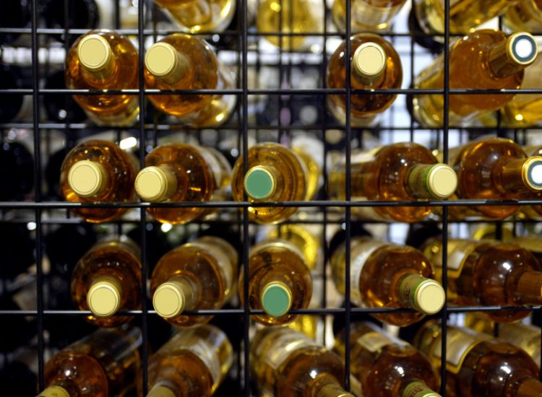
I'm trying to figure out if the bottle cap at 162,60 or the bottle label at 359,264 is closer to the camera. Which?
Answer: the bottle cap
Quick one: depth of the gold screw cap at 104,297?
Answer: approximately 24.8 inches
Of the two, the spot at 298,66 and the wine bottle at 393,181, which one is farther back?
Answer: the spot at 298,66
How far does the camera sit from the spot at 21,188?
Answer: approximately 35.2 inches
